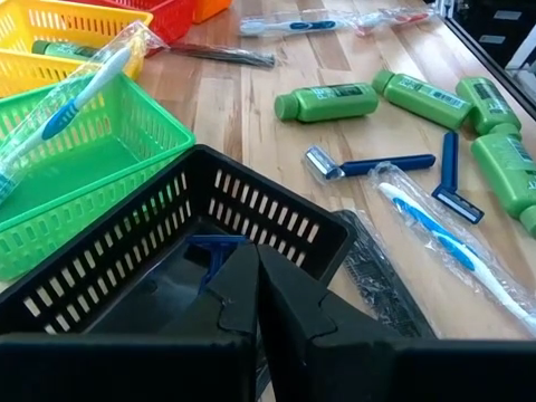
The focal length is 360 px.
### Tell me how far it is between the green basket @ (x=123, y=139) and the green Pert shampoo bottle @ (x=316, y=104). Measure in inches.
Approximately 7.1 in.

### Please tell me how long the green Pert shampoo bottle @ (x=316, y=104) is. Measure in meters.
That's around 0.103 m.

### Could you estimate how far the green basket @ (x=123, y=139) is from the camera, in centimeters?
31.0 cm from the camera.

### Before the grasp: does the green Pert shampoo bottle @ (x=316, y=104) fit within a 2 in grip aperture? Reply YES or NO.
YES

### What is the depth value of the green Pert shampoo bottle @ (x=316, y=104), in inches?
Around 13.4 in.

